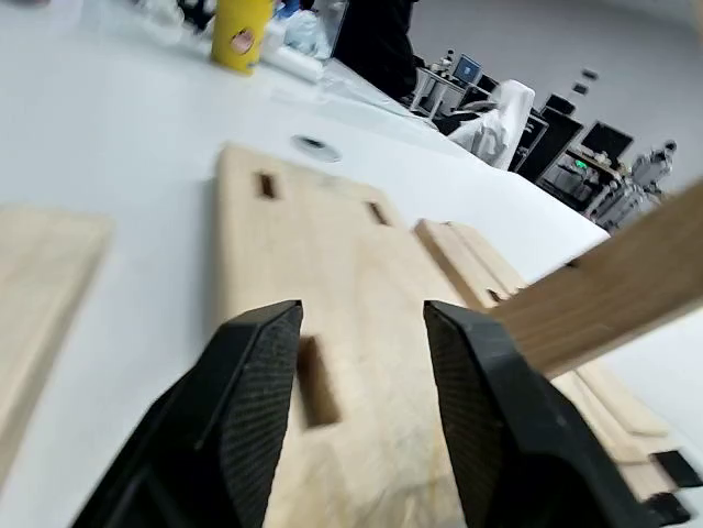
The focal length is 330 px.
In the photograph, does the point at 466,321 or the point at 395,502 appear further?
the point at 395,502

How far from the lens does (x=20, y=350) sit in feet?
0.34

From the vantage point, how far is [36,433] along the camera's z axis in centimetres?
9.6

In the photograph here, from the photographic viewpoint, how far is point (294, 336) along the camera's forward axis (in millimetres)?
93

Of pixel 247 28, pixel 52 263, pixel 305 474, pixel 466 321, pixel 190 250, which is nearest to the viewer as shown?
pixel 466 321

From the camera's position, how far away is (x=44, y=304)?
0.12 m

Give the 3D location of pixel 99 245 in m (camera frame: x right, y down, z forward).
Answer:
(-0.115, -0.019, 0.148)

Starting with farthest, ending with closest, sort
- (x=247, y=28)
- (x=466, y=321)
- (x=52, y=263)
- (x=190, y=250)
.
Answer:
1. (x=247, y=28)
2. (x=190, y=250)
3. (x=52, y=263)
4. (x=466, y=321)

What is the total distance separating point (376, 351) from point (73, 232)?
14.3cm

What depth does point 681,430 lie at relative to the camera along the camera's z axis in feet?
0.77

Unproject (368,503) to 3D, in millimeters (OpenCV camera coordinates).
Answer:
(3, 66, 103)

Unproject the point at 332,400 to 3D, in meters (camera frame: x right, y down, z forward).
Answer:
(-0.010, 0.041, 0.122)

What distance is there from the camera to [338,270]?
0.573 ft

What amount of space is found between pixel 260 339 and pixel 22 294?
0.11 metres

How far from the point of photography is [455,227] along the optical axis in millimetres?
296

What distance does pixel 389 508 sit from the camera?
105 millimetres

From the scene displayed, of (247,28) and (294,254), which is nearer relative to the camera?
(294,254)

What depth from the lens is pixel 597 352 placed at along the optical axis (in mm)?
122

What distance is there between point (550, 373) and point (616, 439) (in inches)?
4.13

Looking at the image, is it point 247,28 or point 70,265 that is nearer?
point 70,265

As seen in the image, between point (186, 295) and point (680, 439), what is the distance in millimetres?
325

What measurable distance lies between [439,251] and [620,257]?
0.427ft

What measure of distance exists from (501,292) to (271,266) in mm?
164
